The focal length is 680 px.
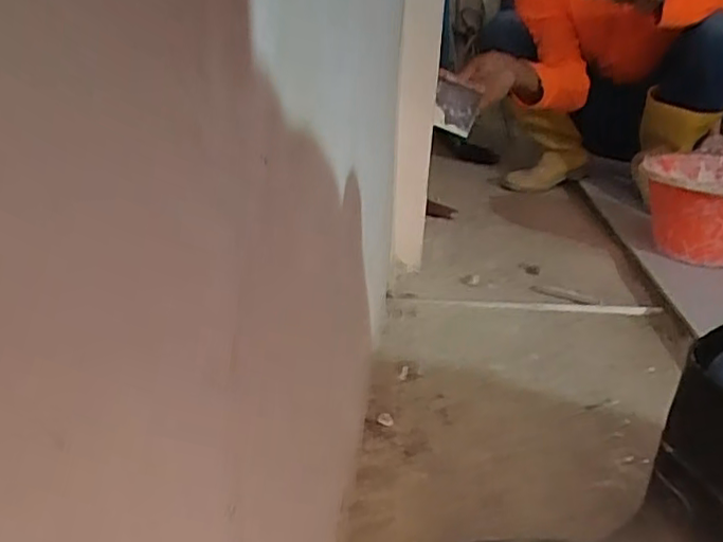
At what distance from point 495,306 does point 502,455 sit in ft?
1.340

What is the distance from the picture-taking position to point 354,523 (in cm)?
62.7

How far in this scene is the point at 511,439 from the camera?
30.29 inches

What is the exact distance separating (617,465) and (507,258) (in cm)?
58.7

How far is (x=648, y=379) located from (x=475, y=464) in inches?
13.29

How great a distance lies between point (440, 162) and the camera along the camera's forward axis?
186.1 cm

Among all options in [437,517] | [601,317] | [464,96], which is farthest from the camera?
[464,96]

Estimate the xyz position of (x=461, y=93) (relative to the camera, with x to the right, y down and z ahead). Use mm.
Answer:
(187, -332, 1268)

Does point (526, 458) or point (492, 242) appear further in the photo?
point (492, 242)

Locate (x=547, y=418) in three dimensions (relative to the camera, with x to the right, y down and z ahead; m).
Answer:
(0.224, 0.177, 0.809)

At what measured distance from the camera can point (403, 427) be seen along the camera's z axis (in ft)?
2.530

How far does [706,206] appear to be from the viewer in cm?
119.5

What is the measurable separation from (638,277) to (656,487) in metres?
0.795

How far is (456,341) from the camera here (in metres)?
0.987

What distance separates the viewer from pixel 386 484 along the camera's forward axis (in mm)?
683

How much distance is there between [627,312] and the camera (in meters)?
1.121

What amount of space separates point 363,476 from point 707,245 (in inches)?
33.05

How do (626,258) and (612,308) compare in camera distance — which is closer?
(612,308)

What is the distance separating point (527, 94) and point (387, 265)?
0.535 metres

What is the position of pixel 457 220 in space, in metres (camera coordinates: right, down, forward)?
(0.218, -0.113, 1.522)

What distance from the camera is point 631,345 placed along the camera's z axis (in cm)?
102.3

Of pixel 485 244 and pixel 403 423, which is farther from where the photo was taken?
pixel 485 244

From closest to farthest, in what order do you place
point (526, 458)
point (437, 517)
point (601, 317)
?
point (437, 517), point (526, 458), point (601, 317)
